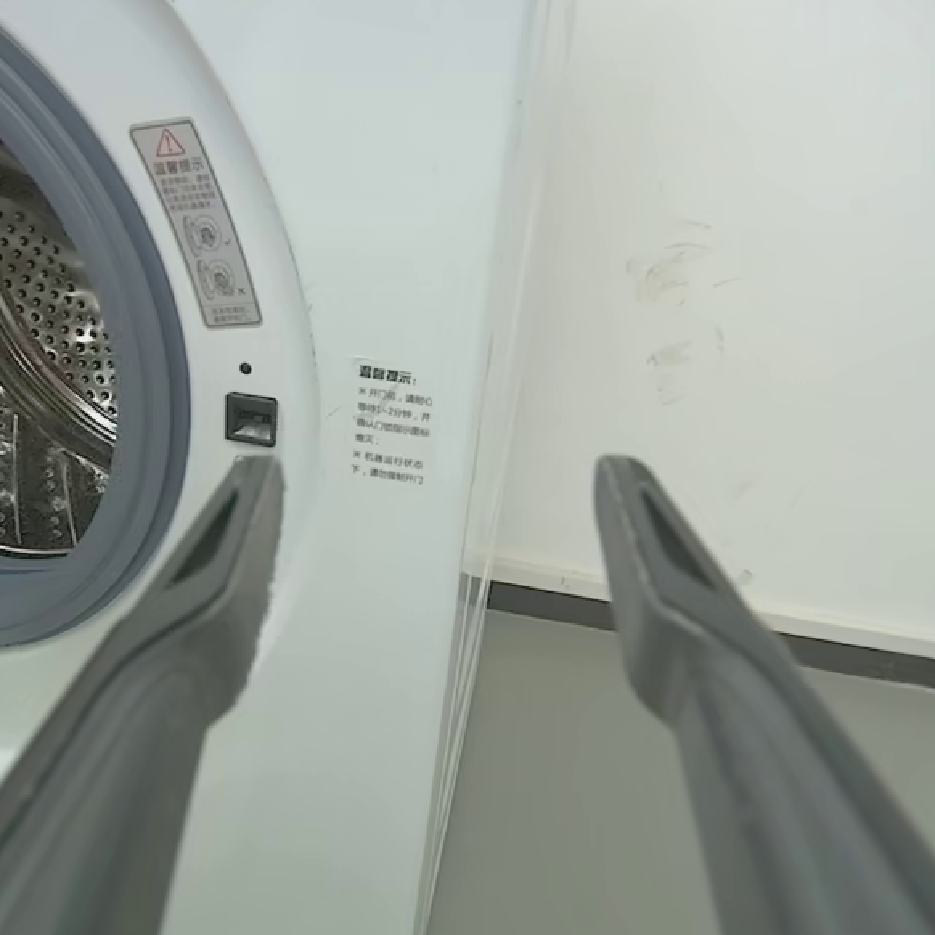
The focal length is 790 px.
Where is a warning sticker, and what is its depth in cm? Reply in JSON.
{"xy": [169, 148], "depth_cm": 30.4}
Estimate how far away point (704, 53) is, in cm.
77.2
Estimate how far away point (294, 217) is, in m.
0.286
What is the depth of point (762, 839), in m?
0.065
